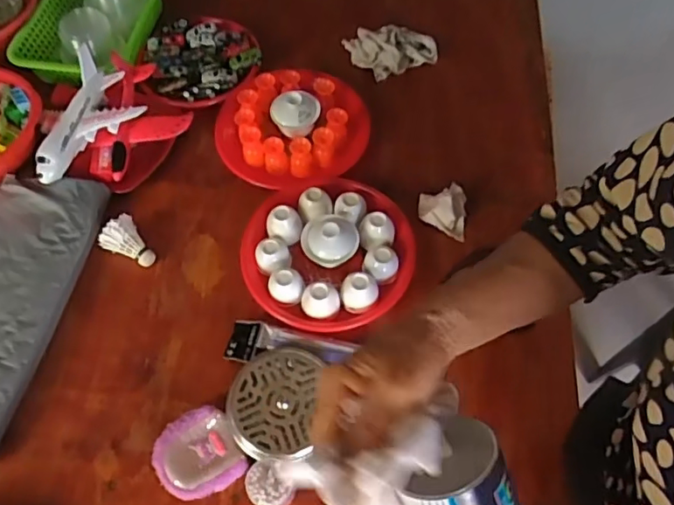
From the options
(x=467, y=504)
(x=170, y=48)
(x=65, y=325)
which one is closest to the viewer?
(x=467, y=504)

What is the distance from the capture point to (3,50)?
93.6 cm

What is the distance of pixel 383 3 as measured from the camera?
1172 mm

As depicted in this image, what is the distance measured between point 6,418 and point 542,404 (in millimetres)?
701

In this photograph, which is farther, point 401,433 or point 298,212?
point 298,212

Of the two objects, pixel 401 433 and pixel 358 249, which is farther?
pixel 358 249

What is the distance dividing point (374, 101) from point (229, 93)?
274mm

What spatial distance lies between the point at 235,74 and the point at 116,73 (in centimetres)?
20.1

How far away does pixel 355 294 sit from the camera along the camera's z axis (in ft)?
2.60

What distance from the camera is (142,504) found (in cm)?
70.2

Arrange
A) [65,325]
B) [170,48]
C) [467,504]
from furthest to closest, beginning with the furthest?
[170,48] → [65,325] → [467,504]

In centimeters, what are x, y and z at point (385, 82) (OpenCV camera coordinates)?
(8.9, -31.6, 105.6)

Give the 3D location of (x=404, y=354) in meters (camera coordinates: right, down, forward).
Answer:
(0.040, 0.060, 0.336)

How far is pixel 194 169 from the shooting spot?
975 mm

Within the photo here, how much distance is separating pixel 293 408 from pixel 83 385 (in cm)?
30.1

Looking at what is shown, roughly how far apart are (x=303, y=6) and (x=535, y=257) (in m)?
0.95

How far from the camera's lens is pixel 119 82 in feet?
3.02

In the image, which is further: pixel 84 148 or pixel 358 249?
pixel 84 148

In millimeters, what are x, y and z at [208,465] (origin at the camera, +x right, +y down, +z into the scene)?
(-159, 263, 698)

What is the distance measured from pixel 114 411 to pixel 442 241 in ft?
1.73

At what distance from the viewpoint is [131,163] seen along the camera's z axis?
2.965 feet

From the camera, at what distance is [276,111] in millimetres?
909

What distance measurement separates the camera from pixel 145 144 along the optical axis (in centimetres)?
90.7
